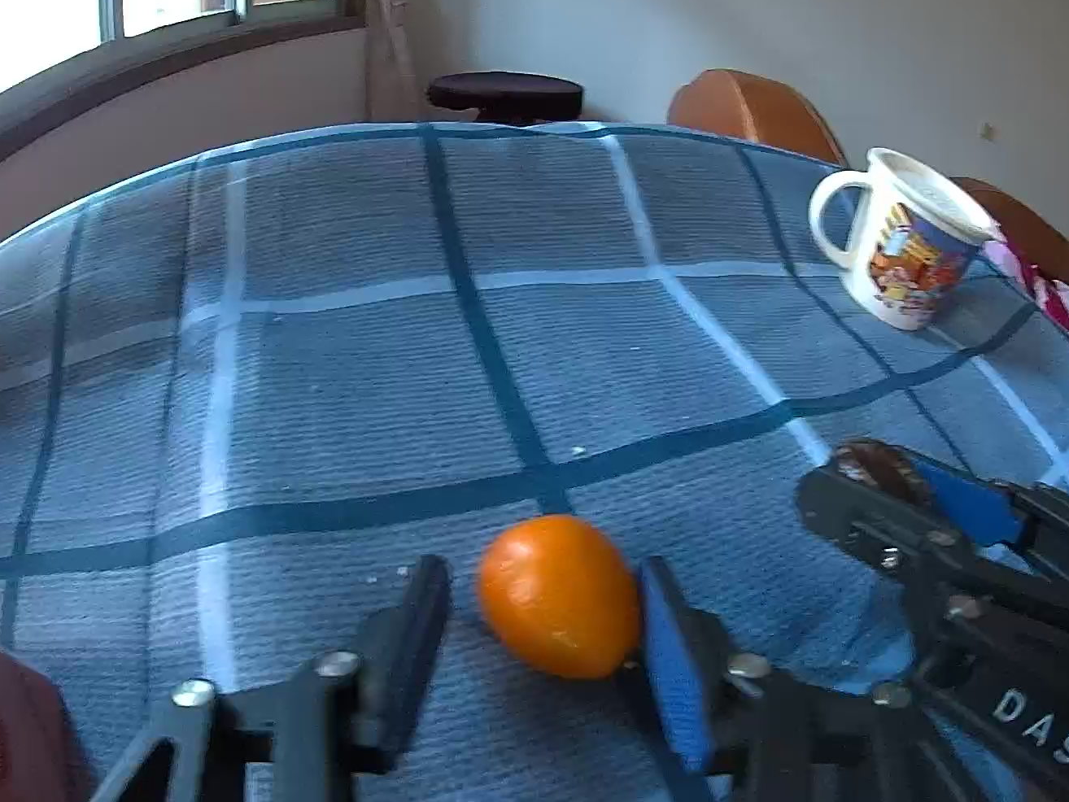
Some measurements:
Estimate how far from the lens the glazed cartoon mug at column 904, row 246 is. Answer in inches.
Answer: Estimated at 8.8 in.
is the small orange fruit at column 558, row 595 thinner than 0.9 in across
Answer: Nope
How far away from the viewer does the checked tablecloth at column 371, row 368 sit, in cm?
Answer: The depth is 17.7 cm.
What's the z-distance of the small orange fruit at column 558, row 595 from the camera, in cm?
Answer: Roughly 10.2 cm from the viewpoint.
